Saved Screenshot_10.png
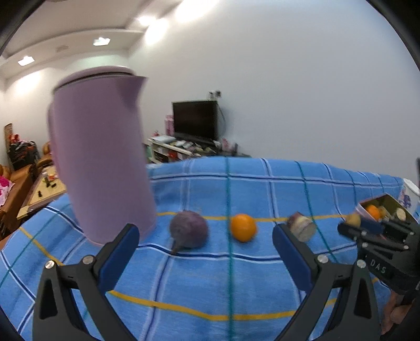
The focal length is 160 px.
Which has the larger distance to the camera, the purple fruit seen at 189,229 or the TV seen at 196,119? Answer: The TV
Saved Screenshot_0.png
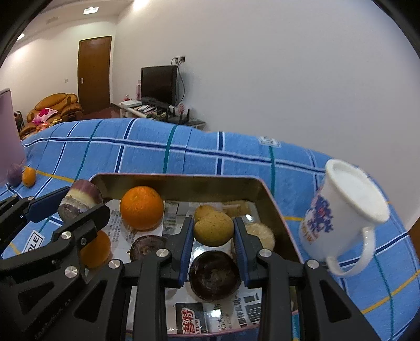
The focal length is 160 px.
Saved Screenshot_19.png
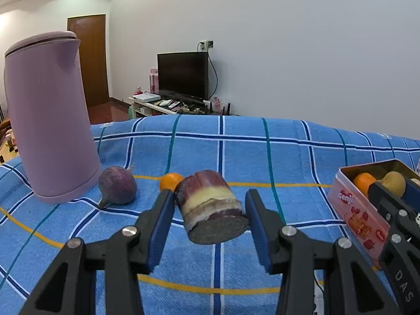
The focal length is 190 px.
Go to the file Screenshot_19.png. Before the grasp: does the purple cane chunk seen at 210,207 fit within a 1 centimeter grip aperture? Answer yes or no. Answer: No
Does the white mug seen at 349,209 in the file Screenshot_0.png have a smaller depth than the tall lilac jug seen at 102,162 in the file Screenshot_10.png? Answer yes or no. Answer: Yes
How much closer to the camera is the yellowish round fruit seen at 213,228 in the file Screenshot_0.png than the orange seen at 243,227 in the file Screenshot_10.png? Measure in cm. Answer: 9.8 centimeters
